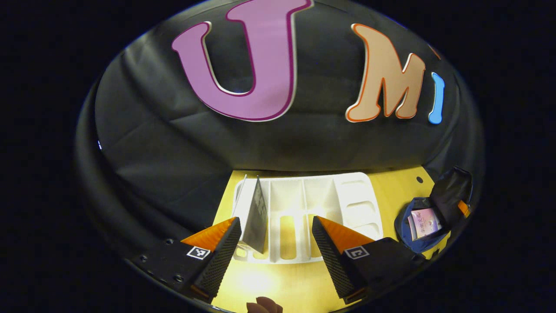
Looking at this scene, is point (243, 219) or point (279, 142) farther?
point (279, 142)

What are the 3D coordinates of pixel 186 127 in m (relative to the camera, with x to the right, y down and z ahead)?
(-0.270, -0.102, 0.330)

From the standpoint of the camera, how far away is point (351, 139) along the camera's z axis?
0.350 m

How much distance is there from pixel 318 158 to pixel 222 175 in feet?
1.271

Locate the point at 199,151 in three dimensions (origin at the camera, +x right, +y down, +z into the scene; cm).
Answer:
(-26.9, -2.6, 41.5)

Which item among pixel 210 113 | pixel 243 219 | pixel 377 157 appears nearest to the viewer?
pixel 243 219

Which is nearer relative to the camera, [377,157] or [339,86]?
[339,86]

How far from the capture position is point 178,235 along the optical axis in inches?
15.61

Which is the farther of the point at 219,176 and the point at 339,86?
the point at 219,176

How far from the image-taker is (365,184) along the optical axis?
295 mm

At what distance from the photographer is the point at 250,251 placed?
29.1cm

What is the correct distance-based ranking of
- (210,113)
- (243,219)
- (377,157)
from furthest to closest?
(377,157) > (210,113) > (243,219)

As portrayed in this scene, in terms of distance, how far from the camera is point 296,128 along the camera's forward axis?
1.077 feet

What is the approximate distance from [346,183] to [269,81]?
306 millimetres

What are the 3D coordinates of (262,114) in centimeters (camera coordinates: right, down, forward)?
(-3.0, -9.8, 25.8)

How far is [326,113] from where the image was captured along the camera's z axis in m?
0.288

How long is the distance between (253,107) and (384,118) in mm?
352

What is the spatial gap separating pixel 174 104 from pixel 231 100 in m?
0.183

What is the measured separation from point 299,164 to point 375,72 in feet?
1.259

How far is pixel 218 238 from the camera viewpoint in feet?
0.287

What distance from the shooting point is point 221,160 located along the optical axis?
460 mm

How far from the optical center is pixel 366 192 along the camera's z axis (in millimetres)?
280

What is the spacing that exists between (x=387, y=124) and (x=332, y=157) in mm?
219
